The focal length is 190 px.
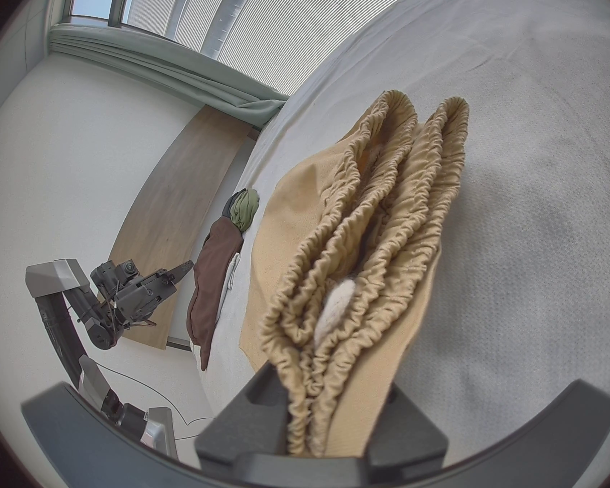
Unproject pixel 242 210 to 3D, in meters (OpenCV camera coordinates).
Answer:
(-0.158, -0.083, 0.455)

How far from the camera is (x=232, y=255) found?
0.442m

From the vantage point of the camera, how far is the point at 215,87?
894 mm

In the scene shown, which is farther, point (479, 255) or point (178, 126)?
point (178, 126)

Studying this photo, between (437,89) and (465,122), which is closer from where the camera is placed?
(465,122)

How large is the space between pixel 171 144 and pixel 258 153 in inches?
23.39

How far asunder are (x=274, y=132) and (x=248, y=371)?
2.728ft

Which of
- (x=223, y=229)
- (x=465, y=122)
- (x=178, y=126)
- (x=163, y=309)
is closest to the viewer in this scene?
(x=465, y=122)

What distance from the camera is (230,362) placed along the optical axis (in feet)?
0.891

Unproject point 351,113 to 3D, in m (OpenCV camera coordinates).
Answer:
(0.062, -0.181, 0.221)

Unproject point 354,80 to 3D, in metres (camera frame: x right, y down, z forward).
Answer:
(0.084, -0.294, 0.260)

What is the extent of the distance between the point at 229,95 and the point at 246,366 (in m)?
1.375

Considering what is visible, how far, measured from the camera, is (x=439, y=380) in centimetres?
6.2

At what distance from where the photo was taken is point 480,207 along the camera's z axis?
0.070m

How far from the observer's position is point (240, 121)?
116.3 cm

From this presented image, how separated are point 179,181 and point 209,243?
0.628 metres

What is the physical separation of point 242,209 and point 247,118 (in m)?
1.005

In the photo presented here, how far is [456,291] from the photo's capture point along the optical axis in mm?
72

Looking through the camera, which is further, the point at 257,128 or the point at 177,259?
the point at 257,128

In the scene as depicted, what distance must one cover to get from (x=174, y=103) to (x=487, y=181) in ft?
5.310

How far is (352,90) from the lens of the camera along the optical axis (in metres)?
0.252

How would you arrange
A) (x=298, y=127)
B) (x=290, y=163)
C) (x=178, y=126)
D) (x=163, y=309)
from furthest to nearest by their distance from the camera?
(x=178, y=126), (x=163, y=309), (x=298, y=127), (x=290, y=163)

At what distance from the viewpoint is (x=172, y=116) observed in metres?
0.929
